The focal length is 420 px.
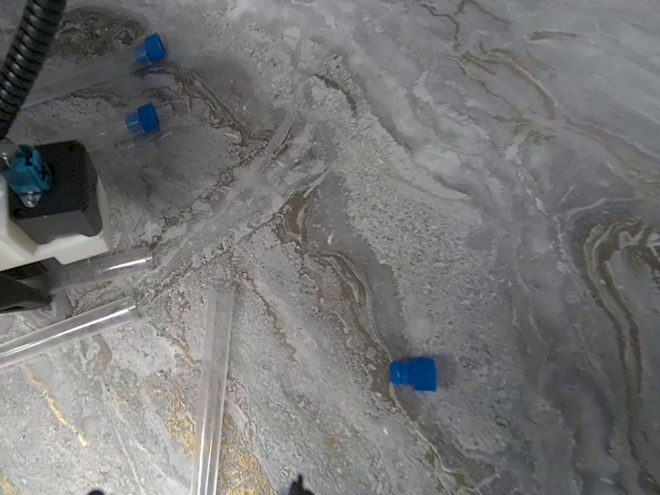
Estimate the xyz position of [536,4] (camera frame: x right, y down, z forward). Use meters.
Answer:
(0.116, -0.135, 0.311)

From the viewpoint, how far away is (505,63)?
0.982 ft

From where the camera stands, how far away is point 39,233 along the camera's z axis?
15.2 cm

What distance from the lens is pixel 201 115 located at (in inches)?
11.17

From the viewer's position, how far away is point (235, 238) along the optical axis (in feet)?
0.854

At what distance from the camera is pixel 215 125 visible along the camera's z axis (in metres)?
0.282

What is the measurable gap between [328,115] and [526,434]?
0.641ft

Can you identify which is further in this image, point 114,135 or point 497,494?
point 114,135

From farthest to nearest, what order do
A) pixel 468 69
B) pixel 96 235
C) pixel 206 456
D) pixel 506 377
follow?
pixel 468 69, pixel 506 377, pixel 206 456, pixel 96 235

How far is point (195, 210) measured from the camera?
265 mm

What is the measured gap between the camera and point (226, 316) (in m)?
0.245

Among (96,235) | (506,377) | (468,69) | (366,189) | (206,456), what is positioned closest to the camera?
(96,235)

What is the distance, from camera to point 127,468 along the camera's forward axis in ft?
0.719

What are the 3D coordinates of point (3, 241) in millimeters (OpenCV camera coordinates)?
(-128, -3, 141)

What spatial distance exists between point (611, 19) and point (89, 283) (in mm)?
343

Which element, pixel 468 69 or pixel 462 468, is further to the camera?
pixel 468 69

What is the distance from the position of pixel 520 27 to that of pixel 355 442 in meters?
0.249

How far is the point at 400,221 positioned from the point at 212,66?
161mm

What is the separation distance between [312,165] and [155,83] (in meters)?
0.128

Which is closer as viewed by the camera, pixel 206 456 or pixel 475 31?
pixel 206 456

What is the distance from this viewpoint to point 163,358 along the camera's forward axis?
0.237m

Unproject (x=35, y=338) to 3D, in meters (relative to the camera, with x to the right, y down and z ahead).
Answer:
(-0.189, 0.054, 0.233)

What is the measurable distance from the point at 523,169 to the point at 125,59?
26.8 cm
